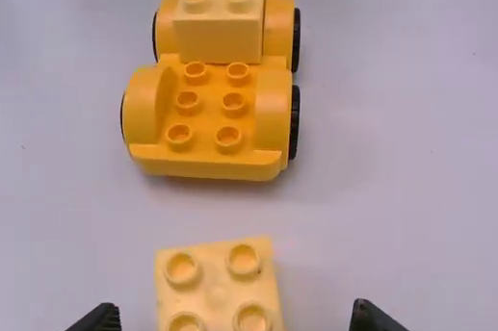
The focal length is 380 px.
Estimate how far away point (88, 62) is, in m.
0.19
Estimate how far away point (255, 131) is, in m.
0.12
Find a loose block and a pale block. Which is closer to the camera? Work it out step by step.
Loose block: at (221, 294), depth ~ 9.7 cm
Pale block: at (219, 30), depth ~ 13.6 cm
Compare the depths: 9.7 < 13.6
Answer: loose block
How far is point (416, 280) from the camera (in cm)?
11.7
